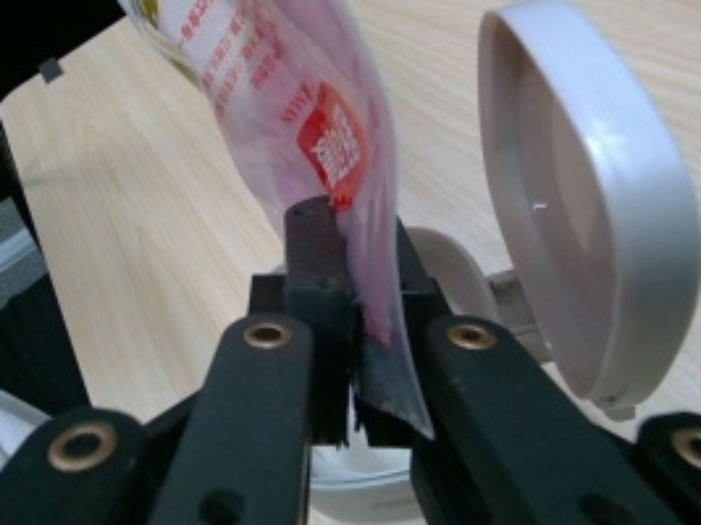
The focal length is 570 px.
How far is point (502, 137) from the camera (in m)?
0.15
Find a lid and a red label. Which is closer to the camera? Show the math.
Lid: pixel (610, 187), depth ≈ 8.2 cm
Red label: pixel (332, 137), depth ≈ 10.2 cm
Comparison: 8.2 < 10.2
Closer to the camera: lid
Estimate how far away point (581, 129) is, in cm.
8.6
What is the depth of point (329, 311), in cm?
8.1
